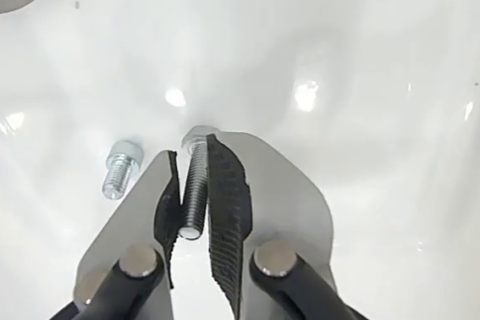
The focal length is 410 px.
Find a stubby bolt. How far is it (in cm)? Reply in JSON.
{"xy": [124, 159], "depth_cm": 14.8}
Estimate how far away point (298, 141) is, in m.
0.141
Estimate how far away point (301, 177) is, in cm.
10.8
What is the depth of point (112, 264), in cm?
9.0
